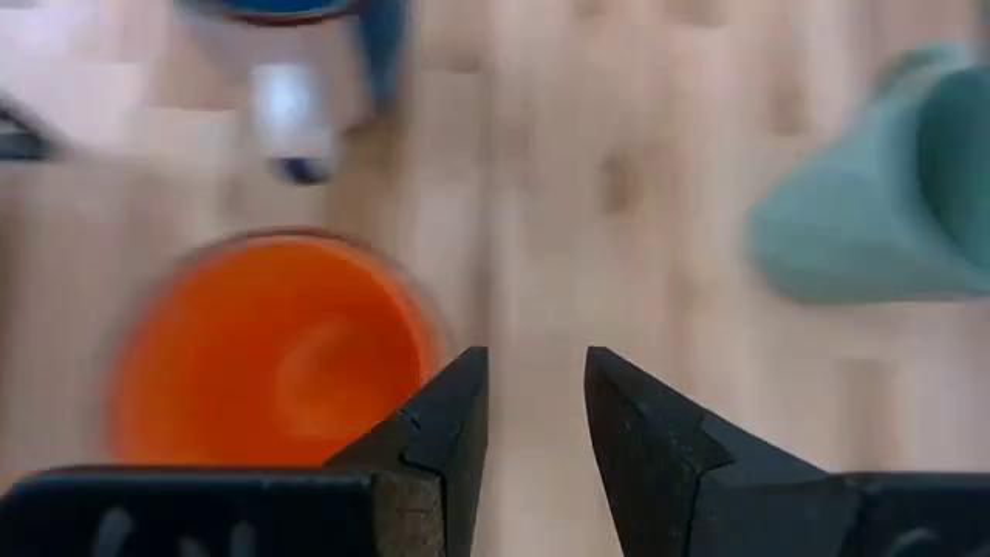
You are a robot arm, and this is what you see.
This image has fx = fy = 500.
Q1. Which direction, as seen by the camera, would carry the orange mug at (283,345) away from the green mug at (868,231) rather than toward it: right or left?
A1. left

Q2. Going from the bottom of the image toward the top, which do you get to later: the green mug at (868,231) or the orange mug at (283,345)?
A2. the green mug

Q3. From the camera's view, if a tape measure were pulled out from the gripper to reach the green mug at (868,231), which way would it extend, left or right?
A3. right

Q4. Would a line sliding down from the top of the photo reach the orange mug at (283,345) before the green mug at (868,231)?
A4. no

